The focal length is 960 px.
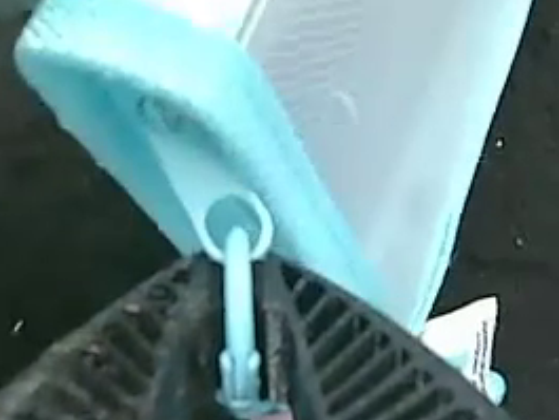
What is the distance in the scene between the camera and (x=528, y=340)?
0.746 feet

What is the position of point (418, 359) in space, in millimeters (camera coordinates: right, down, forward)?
(15, 16, 105)

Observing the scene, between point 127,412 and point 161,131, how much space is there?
4.7cm

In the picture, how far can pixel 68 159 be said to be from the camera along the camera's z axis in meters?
0.21

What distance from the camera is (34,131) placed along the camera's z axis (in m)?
0.21

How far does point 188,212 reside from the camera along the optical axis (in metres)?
0.14

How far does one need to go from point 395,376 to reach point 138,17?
5.8 cm

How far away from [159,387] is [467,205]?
0.15 meters

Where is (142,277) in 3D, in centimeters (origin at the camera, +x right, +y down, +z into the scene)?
(-2.9, 1.4, 20.7)

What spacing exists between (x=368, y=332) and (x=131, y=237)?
4.30 inches

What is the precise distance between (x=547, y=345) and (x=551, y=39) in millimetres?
85

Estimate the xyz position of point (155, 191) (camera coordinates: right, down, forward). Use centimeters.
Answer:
(-1.8, -0.3, 14.0)

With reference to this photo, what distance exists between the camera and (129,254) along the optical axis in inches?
8.21

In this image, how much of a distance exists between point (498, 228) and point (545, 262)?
0.56 inches

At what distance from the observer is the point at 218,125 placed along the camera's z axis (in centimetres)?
12.7

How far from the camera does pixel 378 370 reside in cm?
10.4

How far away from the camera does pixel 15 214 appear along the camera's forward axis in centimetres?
20.7

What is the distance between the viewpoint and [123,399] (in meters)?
0.10
